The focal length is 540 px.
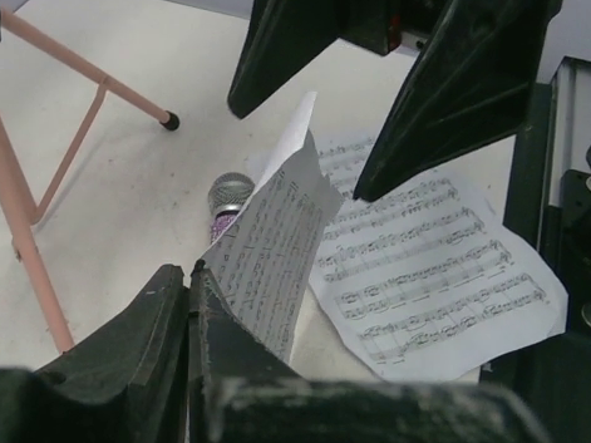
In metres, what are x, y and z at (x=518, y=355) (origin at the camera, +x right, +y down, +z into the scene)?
(0.187, 0.114, 0.499)

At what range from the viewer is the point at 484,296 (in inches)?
20.79

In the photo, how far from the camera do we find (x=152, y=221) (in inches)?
21.43

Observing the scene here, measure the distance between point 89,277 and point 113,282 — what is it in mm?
25

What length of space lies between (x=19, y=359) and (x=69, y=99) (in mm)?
343

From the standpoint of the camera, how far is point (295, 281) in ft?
0.68

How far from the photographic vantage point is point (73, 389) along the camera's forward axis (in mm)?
65

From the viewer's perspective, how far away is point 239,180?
539 mm

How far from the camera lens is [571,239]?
1.872 ft

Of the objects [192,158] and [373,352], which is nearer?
[373,352]

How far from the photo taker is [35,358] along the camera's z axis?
442 millimetres

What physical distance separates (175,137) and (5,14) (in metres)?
0.28

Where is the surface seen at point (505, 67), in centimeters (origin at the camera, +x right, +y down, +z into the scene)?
(8.4, -6.3, 23.7)

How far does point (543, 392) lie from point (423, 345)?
9.8 cm

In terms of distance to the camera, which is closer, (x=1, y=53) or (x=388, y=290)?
(x=388, y=290)

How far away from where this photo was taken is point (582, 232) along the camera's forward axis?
1.822 feet

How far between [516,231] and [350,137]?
0.646 ft

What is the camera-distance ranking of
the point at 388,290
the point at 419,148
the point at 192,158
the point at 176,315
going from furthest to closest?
1. the point at 192,158
2. the point at 388,290
3. the point at 419,148
4. the point at 176,315

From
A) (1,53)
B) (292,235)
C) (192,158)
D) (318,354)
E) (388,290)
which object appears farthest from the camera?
(1,53)

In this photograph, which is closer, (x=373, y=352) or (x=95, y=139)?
(x=373, y=352)

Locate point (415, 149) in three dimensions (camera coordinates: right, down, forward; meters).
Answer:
(0.049, -0.030, 0.239)

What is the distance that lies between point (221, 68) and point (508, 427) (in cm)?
71.1

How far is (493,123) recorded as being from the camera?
9.90 inches
